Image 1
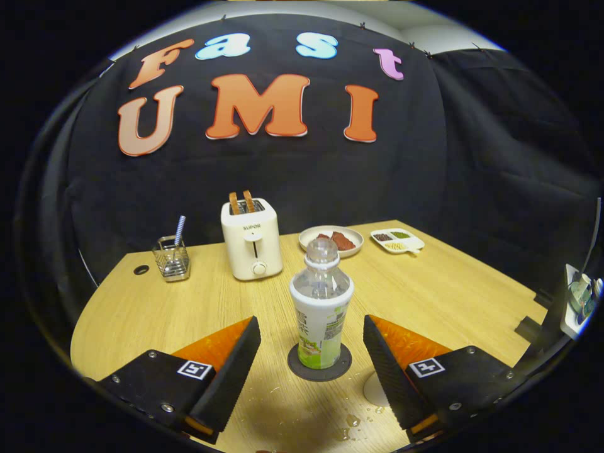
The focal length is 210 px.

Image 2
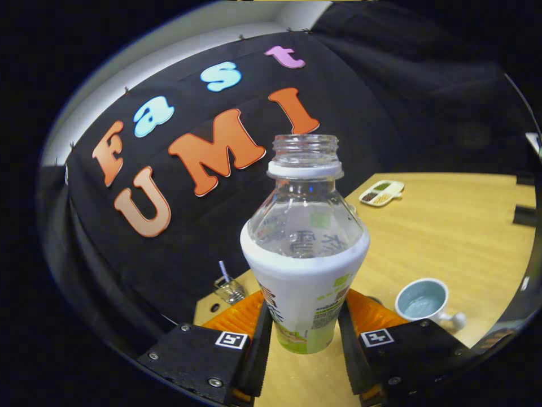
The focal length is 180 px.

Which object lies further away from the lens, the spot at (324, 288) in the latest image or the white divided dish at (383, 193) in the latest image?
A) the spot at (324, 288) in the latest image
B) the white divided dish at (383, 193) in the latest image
B

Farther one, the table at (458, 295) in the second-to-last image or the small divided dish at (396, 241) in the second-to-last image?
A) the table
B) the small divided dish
B

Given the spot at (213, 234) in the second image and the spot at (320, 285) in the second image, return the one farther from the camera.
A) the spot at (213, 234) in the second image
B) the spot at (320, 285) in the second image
A

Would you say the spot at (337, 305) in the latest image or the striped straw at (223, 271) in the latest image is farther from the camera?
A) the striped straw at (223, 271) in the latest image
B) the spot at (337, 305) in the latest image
A

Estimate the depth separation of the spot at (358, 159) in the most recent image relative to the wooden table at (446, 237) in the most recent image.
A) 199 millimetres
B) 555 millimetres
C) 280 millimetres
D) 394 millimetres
B

